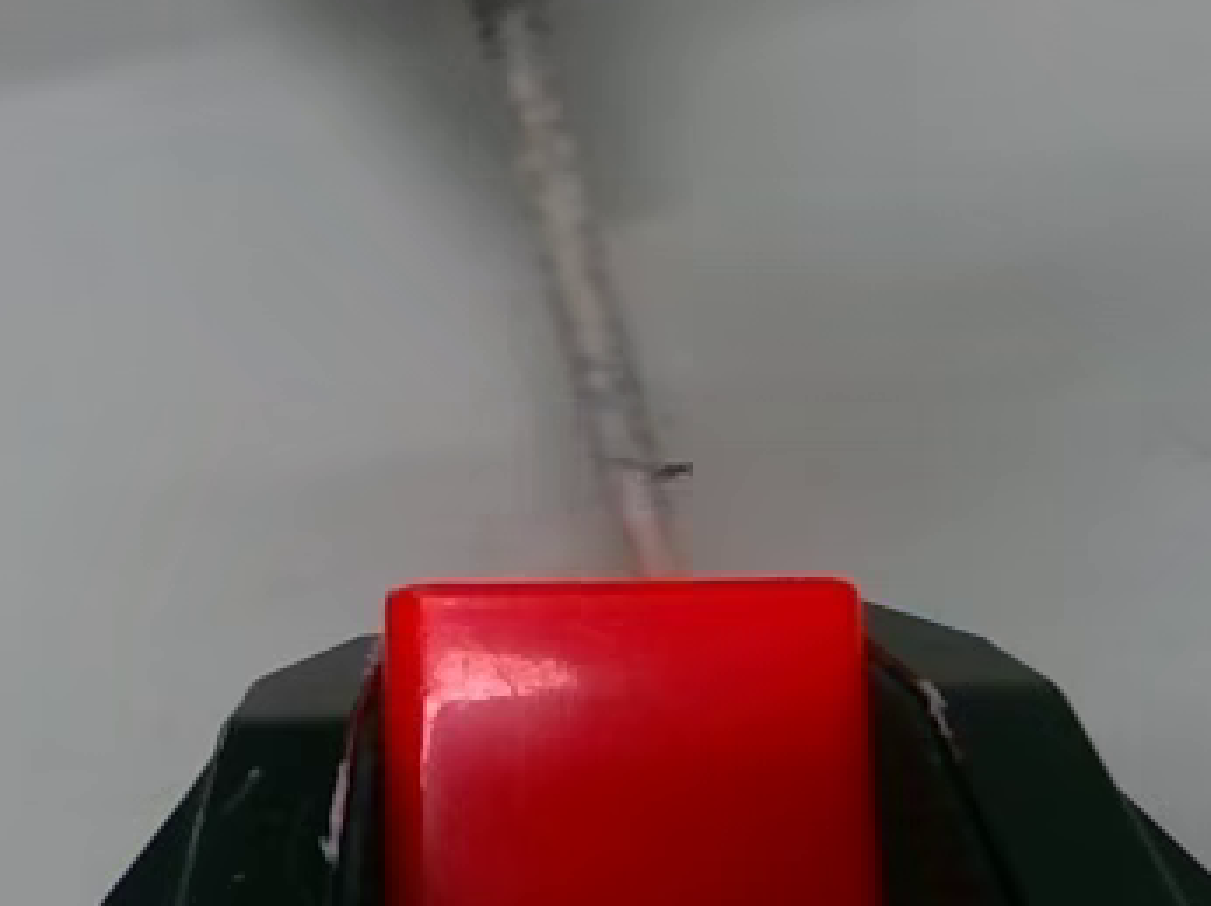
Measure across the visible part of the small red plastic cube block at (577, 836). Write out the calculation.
Real size ≈ 2.8 cm
Edges: (388, 840), (874, 832)
Apparent size = √((874 − 388)² + (840 − 832)²) = 486 px
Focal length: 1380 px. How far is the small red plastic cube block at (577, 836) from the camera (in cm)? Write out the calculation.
Distance from the camera = focal length × real size / apparent size = 1380 × 2.8 / 486 = 8.0 cm
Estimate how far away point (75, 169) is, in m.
0.131
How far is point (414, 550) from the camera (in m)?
0.114
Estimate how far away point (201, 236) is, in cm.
12.6
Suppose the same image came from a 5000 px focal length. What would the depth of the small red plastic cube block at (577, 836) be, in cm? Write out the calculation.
Distance from the camera = focal length × real size / apparent size = 5000 × 2.8 / 486 = 28.8 cm
